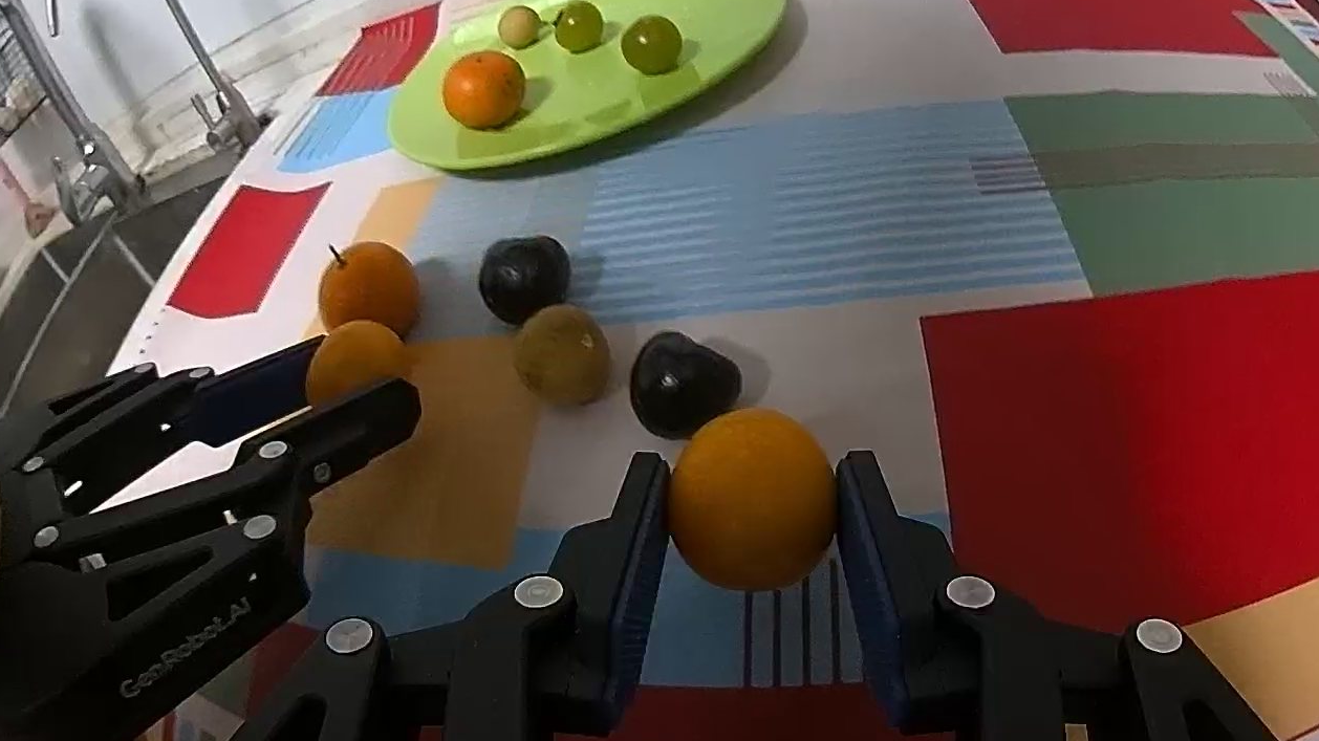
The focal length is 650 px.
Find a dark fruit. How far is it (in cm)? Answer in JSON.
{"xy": [680, 382], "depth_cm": 15.5}
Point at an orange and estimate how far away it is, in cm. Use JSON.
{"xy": [751, 500], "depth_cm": 10.5}
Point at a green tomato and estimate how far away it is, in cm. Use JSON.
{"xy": [651, 41], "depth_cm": 27.5}
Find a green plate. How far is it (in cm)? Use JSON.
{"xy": [728, 3], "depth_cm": 31.5}
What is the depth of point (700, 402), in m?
0.155
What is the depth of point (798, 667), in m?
0.125
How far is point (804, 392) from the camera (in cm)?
17.2
